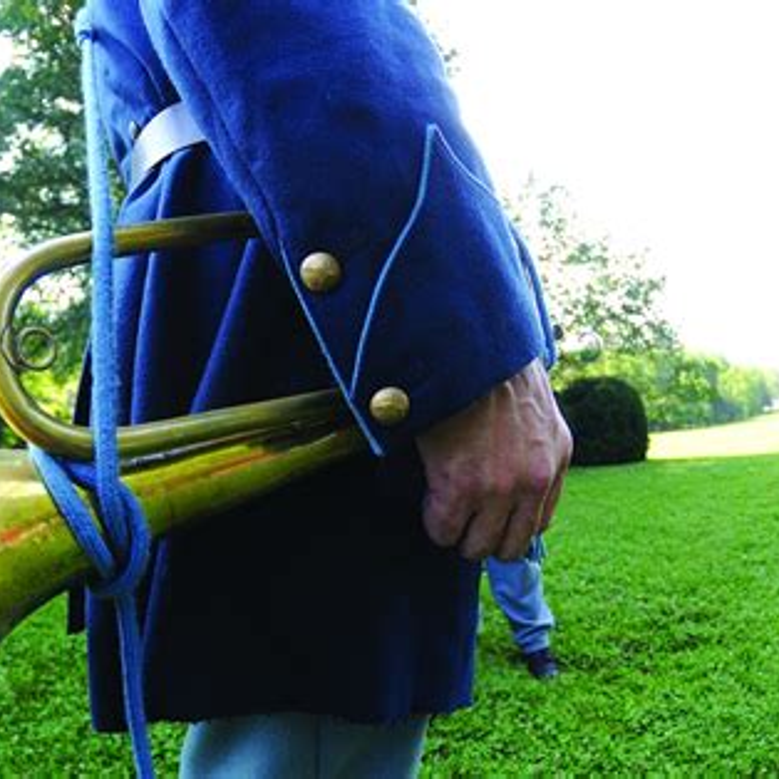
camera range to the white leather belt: 40 inches
